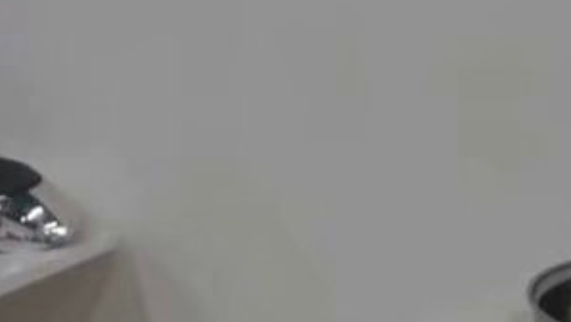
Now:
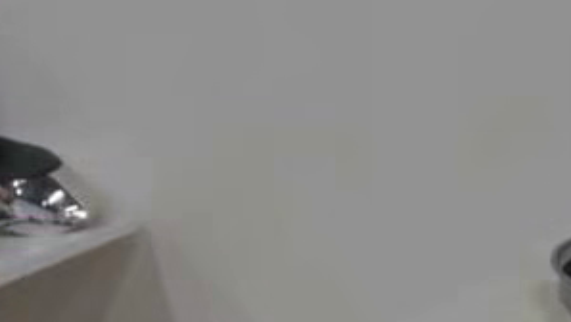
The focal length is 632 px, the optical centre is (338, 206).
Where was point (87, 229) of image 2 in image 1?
[66, 246]
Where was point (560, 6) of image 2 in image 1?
[541, 33]
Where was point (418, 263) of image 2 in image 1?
[399, 284]
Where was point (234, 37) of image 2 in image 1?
[218, 56]
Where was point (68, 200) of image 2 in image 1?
[47, 216]
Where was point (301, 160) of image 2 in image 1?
[283, 179]
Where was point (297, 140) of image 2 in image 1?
[280, 160]
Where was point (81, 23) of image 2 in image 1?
[64, 39]
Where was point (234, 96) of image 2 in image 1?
[217, 115]
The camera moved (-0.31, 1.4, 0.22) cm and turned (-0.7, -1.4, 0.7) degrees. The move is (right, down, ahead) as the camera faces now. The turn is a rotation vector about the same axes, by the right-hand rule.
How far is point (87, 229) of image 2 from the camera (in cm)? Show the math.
Match in image 1: (66, 246)
Lens distortion: small
With the camera's turn undone = (66, 246) rotated by (0.7, 1.4, -0.7) degrees = (85, 241)
Shift in y = 241 - 229 = 12 px
Pixels from centre = 241 - 206 = 35 px
Depth = (focal length * move down - pixels from centre * move ahead) / shift = (632 * 1.4 - 35 * 0.22) / 12 = (884.8 - 7.7) / 12 = 877.1 / 12 = 73.1 cm
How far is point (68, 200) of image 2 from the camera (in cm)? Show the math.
Match in image 1: (47, 216)
Lens distortion: small
With the camera's turn undone = (47, 216) rotated by (0.7, 1.4, -0.7) degrees = (66, 212)
Shift in y = 212 - 200 = 12 px
Pixels from centre = 212 - 206 = 6 px
Depth = (focal length * move down - pixels from centre * move ahead) / shift = (632 * 1.4 - 6 * 0.22) / 12 = (884.8 - 1.32) / 12 = 883.48 / 12 = 73.6 cm
